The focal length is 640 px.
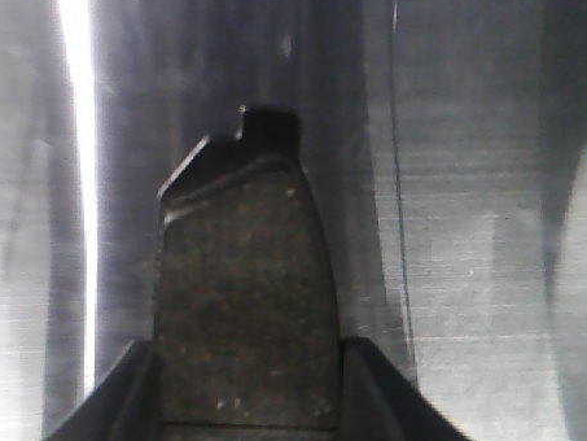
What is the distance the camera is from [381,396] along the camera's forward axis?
0.095 meters

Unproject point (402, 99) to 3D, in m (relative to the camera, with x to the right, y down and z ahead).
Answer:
(0.035, -0.039, 0.210)

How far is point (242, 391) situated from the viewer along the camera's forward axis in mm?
108

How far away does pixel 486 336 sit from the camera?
0.247 meters

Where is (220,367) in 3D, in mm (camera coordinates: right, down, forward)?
(-12, 25, 108)

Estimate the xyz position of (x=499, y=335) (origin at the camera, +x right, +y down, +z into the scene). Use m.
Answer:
(0.078, 0.044, 0.248)

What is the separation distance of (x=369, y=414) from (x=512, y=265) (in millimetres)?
159

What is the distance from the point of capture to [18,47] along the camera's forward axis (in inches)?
7.57

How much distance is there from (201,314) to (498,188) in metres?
0.148

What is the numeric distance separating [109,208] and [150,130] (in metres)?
0.030

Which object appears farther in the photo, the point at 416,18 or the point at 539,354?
the point at 539,354

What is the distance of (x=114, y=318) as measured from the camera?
0.239m

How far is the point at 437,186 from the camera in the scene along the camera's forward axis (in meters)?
0.222

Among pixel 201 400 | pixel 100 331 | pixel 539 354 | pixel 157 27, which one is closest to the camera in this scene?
pixel 201 400

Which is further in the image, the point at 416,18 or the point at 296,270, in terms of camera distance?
the point at 416,18

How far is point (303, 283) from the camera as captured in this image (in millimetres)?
110

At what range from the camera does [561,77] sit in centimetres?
21.4

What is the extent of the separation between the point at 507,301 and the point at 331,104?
4.00 inches

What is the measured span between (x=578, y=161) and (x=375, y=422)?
18.2cm

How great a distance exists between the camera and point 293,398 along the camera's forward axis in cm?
10.9

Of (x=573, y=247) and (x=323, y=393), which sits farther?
(x=573, y=247)

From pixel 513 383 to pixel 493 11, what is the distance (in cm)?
14.2

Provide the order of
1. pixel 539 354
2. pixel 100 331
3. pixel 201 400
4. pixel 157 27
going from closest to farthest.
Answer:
pixel 201 400, pixel 157 27, pixel 100 331, pixel 539 354
